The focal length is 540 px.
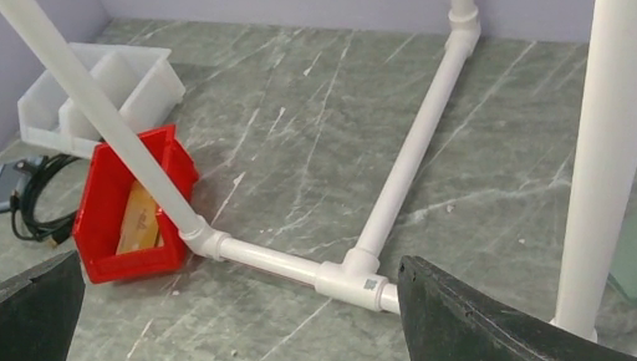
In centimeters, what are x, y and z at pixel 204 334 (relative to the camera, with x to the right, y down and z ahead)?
(-12.2, 16.5, 56.4)

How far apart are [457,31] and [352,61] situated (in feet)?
0.47

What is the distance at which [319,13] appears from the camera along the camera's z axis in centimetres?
80.5

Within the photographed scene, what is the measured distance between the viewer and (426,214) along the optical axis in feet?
1.90

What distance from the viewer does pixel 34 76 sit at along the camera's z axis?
3.110ft

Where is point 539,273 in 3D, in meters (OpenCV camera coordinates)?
(0.198, 0.084, 0.509)

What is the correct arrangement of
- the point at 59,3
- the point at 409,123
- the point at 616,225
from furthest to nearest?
the point at 59,3, the point at 409,123, the point at 616,225

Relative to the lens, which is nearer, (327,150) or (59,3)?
(327,150)

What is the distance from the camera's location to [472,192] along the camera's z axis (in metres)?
0.58

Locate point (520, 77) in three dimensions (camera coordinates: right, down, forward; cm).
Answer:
(23.0, -11.8, 65.3)

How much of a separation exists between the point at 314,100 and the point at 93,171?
30.2 cm

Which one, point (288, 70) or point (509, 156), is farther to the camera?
point (288, 70)

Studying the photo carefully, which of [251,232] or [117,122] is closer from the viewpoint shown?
[117,122]

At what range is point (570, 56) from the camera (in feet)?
2.13

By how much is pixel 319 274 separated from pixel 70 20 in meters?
0.78

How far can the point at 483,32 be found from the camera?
71.0 centimetres

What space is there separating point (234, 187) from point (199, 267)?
0.376ft

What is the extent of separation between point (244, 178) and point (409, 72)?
25.0 centimetres

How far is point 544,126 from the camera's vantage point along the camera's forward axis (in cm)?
60.4

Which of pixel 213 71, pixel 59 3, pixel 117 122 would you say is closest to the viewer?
pixel 117 122

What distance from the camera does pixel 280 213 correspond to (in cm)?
63.3

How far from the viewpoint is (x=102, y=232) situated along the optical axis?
63.7 cm

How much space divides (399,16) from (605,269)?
1.640 ft
